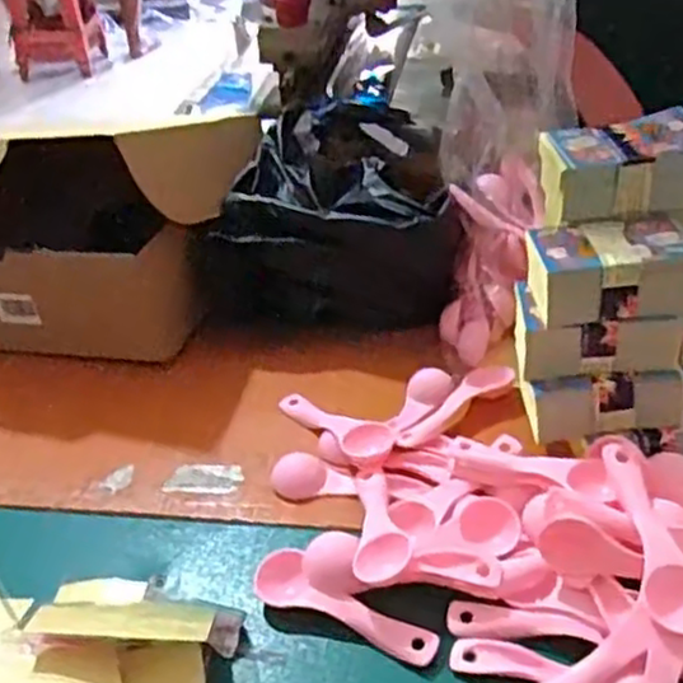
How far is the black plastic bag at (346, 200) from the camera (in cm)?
76.5
